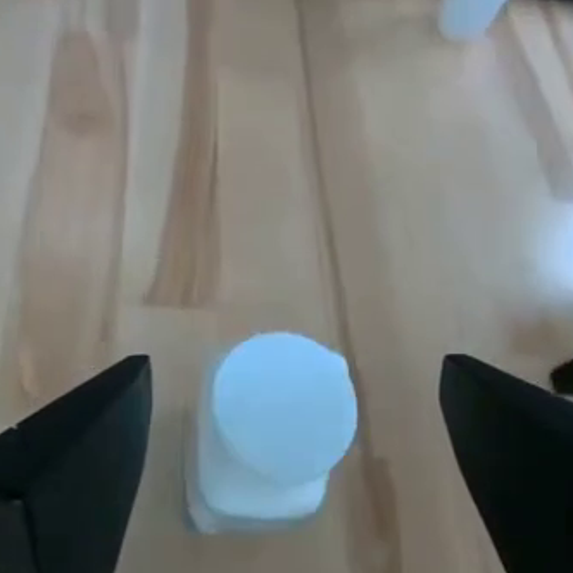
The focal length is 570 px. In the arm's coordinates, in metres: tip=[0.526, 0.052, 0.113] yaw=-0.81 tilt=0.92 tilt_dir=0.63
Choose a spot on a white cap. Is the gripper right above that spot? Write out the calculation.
White cap: pixel (282, 387)
Where the gripper would land: (272, 443)
Error right in the image ≈ 0.003 m
Error up in the image ≈ 0.015 m
Image right, in the arm's axes = (cos(yaw), sin(yaw)) = (cos(-0.81), sin(-0.81)) = (0.689, -0.724)
Image up, in the arm's axes = (-sin(yaw), cos(yaw)) = (0.724, 0.689)
Move = error right · image right + error up · image up = 0.003 · (0.689, -0.724) + 0.015 · (0.724, 0.689) = (0.013, 0.008) m
Goal = tip + move = (0.526, 0.052) + (0.013, 0.008) = (0.539, 0.060) m
Length of the move = √(0.013² + 0.008²) = 0.015 m
Lined up (within 0.02 m)? 0.015 < 0.02, so yes
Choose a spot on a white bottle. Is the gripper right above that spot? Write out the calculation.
White bottle: pixel (477, 14)
Where the gripper would land: (272, 443)
Error right in the image ≈ 0.155 m
Error up in the image ≈ 0.314 m
Image right, in the arm's axes = (cos(yaw), sin(yaw)) = (cos(-0.81), sin(-0.81)) = (0.689, -0.724)
Image up, in the arm's axes = (-sin(yaw), cos(yaw)) = (0.724, 0.689)
Move = error right · image right + error up · image up = 0.155 · (0.689, -0.724) + 0.314 · (0.724, 0.689) = (0.334, 0.104) m
Goal = tip + move = (0.526, 0.052) + (0.334, 0.104) = (0.860, 0.156) m
Length of the move = √(0.334² + 0.104²) = 0.350 m
Lined up (within 0.02 m)? 0.350 ≥ 0.02, so no
